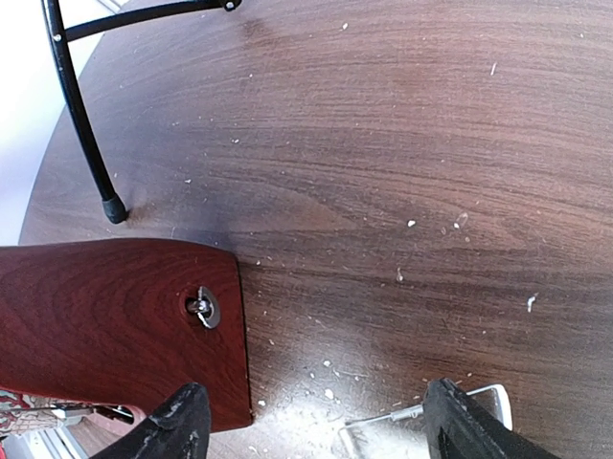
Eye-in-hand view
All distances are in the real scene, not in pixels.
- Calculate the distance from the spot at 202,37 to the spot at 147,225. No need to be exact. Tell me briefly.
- Close to 199 millimetres.
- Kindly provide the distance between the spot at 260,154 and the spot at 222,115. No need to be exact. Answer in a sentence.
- My estimate is 58 millimetres.
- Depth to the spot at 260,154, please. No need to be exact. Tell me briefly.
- 200 millimetres.
